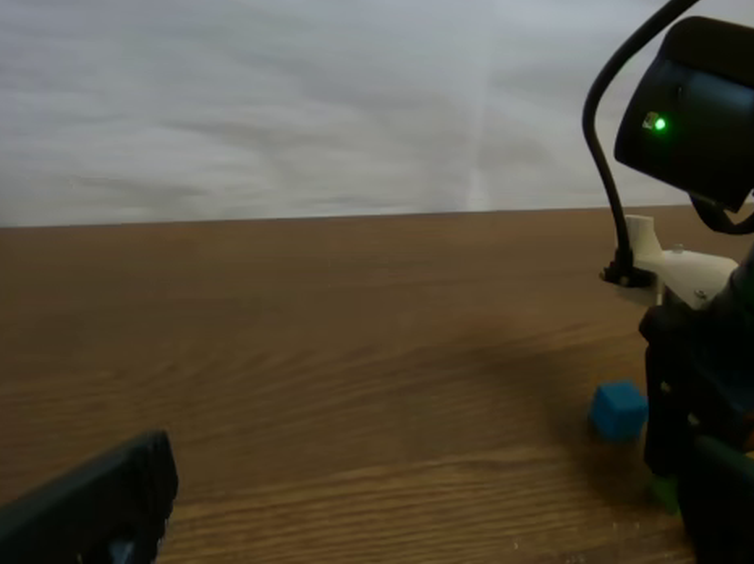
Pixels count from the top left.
Measure the sideways offset of the blue cube at column 620, row 404 from the jaws. Answer: right: 4.6 inches
Along the tool's pointing axis, how far past the tip is the blue cube at column 620, row 404? Answer: around 8.1 inches
